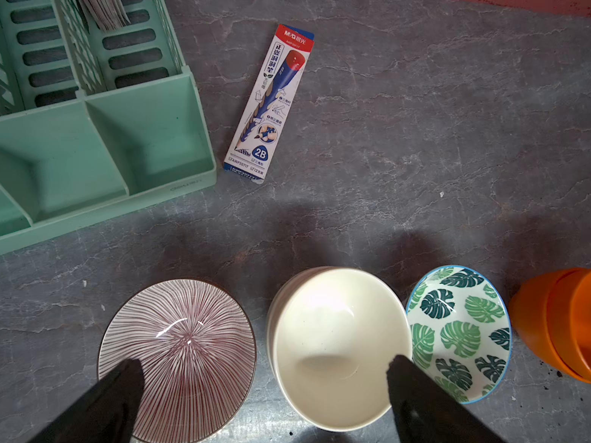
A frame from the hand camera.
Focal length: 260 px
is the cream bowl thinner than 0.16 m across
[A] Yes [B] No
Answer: [A] Yes
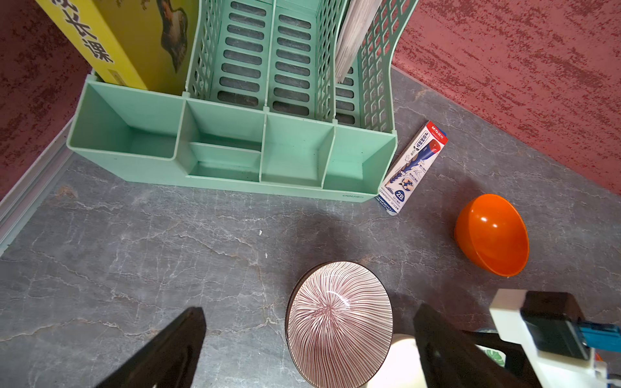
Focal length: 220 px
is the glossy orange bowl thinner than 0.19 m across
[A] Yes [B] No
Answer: [A] Yes
